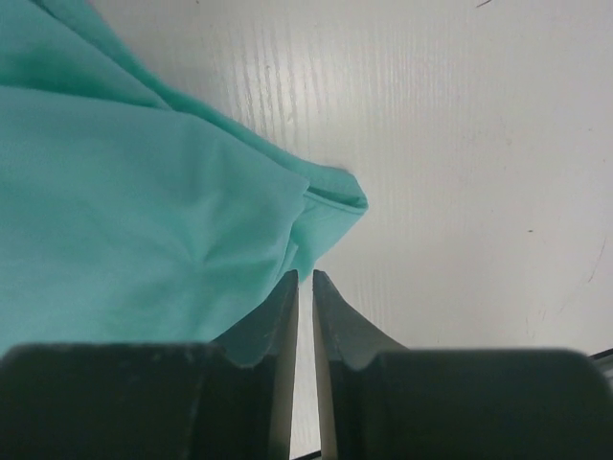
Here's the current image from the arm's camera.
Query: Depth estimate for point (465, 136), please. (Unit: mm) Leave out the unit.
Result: 245
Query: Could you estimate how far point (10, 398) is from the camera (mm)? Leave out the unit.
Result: 30
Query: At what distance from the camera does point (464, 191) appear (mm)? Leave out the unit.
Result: 263
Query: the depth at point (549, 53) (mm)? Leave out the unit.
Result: 237
